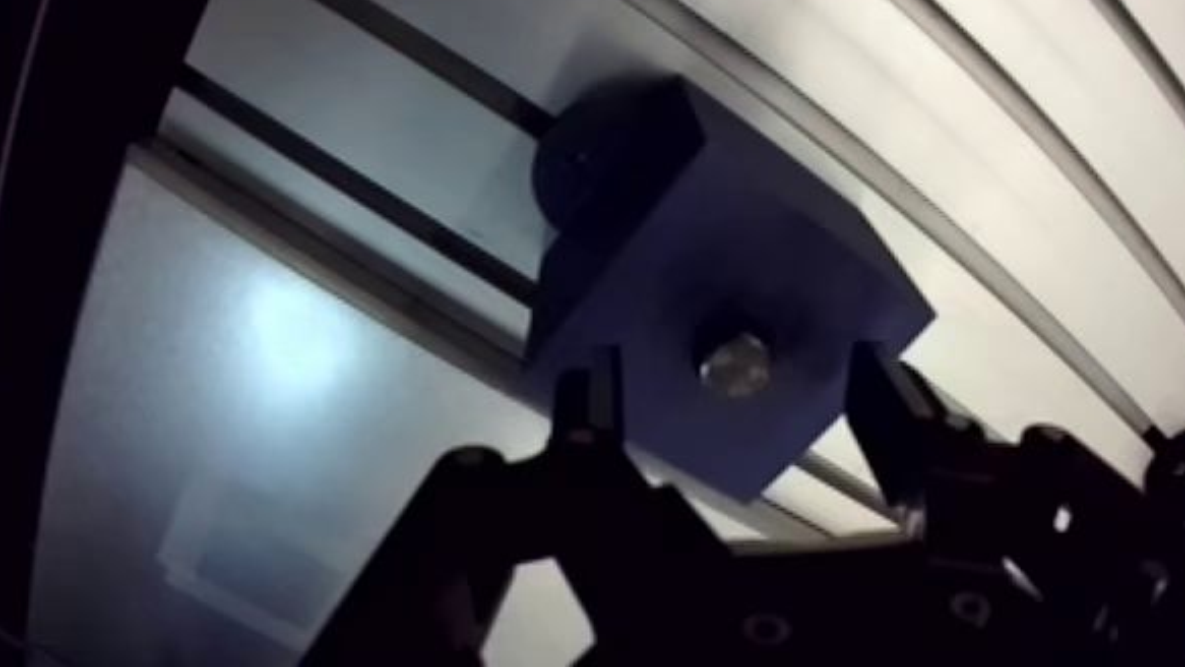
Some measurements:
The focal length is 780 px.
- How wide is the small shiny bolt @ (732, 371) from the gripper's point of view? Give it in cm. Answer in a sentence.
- From the image, the width of the small shiny bolt @ (732, 371) is estimated at 1.7 cm.
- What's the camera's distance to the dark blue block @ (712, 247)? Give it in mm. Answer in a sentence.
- Along the camera's viewing axis, the dark blue block @ (712, 247) is 173 mm out.
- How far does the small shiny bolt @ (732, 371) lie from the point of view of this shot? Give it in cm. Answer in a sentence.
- Along the camera's viewing axis, the small shiny bolt @ (732, 371) is 18.0 cm out.
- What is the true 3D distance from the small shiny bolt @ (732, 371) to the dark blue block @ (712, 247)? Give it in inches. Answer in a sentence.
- distance from the small shiny bolt @ (732, 371) to the dark blue block @ (712, 247) is roughly 1.2 in
